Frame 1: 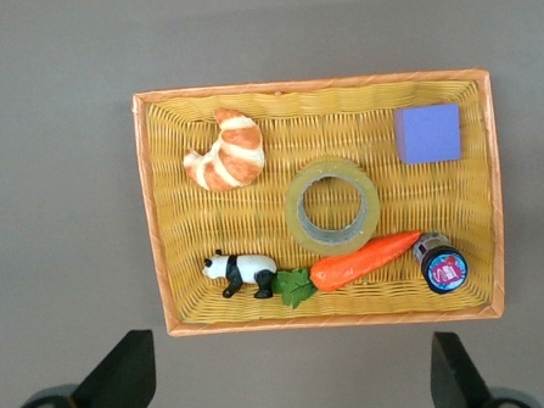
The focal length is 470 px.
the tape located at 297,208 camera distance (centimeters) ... 55
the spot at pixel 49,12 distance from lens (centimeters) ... 60
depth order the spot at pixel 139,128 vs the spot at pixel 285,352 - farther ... spot at pixel 285,352
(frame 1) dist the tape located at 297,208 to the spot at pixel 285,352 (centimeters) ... 21
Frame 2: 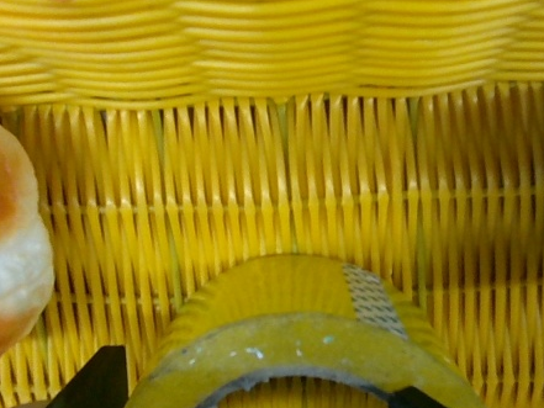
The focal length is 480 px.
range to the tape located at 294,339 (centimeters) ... 12
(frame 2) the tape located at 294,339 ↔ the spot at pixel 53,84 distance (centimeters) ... 10
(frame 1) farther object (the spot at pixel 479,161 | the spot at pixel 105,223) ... spot at pixel 105,223
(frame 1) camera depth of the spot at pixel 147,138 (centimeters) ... 55
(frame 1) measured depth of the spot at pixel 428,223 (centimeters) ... 58
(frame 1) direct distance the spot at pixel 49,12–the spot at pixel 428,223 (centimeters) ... 53
